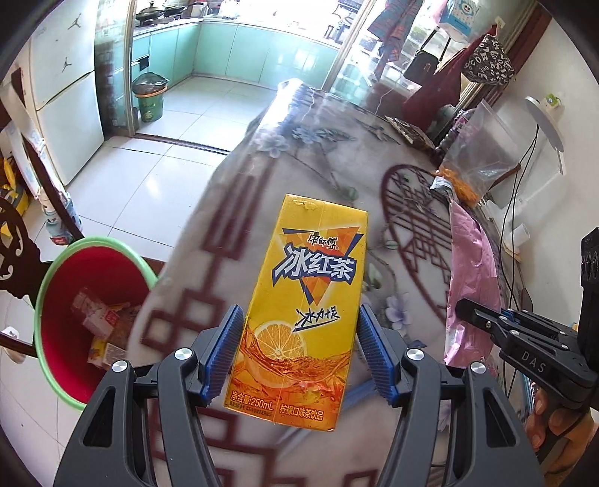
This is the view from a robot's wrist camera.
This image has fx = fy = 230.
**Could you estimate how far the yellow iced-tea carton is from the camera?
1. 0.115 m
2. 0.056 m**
1

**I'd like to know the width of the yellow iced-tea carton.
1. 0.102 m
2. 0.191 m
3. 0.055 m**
3

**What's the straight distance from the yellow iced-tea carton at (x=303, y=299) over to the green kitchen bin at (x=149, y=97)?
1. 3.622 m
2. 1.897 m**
2

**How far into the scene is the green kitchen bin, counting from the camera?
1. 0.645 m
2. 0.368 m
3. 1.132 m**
3

